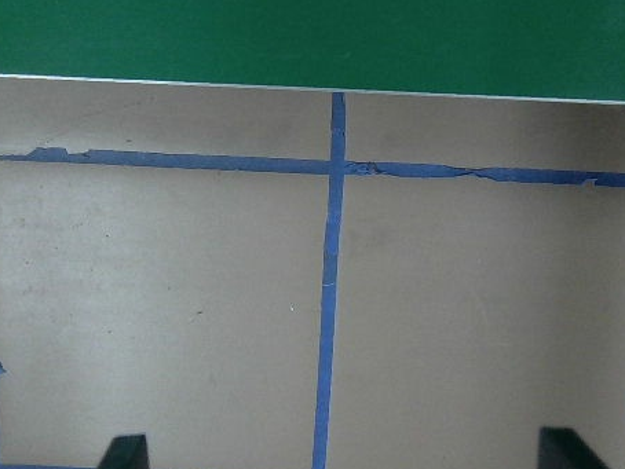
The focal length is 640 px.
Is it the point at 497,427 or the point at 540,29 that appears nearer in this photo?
the point at 540,29

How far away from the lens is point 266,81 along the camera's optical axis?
1.203 feet

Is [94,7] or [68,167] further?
[68,167]

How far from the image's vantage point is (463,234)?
45.9 centimetres

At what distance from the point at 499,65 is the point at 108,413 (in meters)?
0.37

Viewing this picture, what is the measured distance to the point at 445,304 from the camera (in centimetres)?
46.7

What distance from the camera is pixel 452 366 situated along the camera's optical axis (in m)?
0.47

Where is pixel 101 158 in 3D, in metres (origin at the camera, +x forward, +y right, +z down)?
(0.445, -0.150, -0.054)

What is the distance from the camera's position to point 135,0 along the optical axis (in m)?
0.36

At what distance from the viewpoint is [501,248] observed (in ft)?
1.51

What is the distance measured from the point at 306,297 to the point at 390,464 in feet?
0.47

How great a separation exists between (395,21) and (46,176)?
10.40 inches

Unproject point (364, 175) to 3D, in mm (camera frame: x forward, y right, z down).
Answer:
(451, 36, -42)

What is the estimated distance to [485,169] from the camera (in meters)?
0.45

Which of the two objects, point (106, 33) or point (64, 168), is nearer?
point (106, 33)

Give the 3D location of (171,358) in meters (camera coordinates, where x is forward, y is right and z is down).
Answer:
(0.470, -0.104, 0.091)

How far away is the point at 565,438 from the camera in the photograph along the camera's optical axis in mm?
140

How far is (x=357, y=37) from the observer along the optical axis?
14.36 inches

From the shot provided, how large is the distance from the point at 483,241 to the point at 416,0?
181 millimetres

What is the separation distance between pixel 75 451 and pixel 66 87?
0.889 ft

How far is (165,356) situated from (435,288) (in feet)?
0.67
